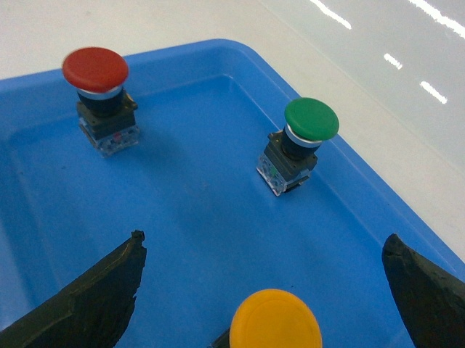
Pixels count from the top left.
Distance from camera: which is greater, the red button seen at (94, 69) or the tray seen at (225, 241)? the tray
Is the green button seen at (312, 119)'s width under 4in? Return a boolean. true
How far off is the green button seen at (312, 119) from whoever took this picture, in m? 0.195m
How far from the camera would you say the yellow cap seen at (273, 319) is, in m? 0.119m
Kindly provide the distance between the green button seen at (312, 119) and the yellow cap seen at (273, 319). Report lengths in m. 0.130m
